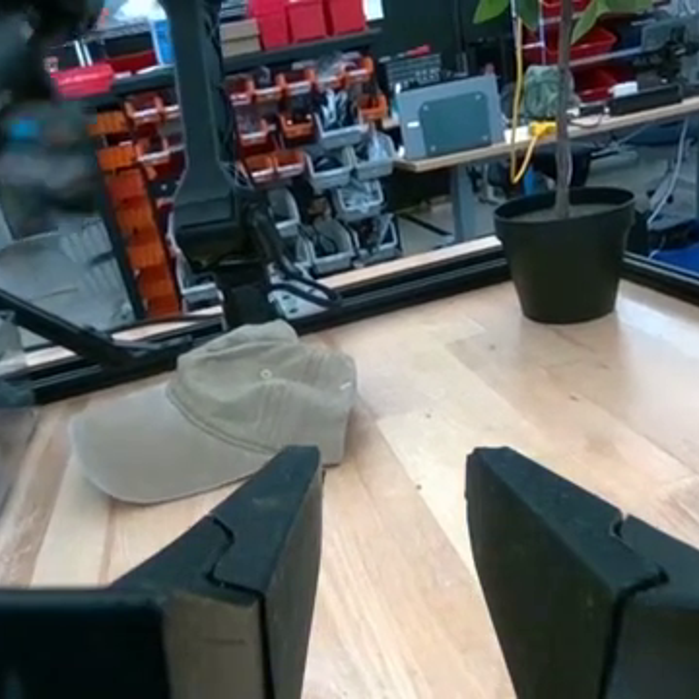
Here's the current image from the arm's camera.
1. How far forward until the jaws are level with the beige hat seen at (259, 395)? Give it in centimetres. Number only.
29.8
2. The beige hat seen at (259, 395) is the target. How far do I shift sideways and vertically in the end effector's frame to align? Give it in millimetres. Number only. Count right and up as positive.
[-62, -124]
